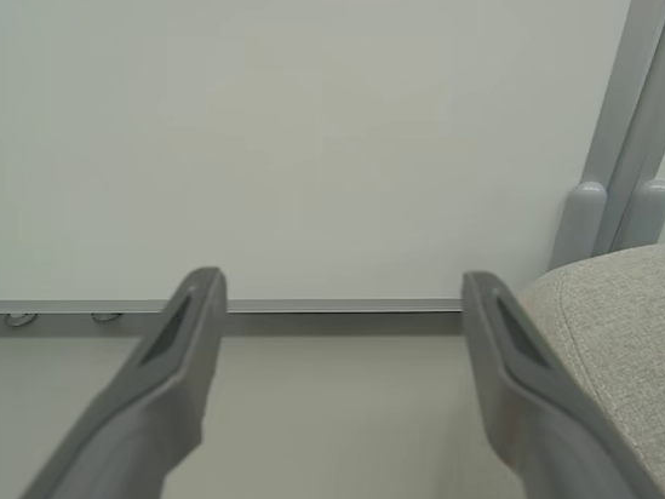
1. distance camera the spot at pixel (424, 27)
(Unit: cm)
50.5
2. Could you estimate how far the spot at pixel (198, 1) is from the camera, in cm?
48.8
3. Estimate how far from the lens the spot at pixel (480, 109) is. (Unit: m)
0.551
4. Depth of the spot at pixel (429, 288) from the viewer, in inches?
26.8
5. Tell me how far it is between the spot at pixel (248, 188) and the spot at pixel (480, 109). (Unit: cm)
23.6
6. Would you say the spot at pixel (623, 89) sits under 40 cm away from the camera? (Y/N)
N
